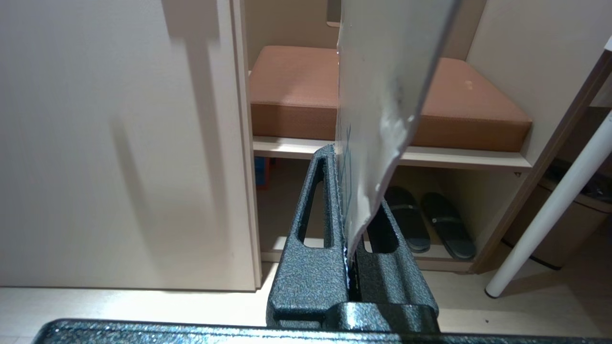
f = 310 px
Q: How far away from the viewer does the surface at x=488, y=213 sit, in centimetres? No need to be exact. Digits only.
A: 86
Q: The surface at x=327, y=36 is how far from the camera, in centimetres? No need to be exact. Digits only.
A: 101
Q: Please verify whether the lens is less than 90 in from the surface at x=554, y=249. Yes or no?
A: Yes.
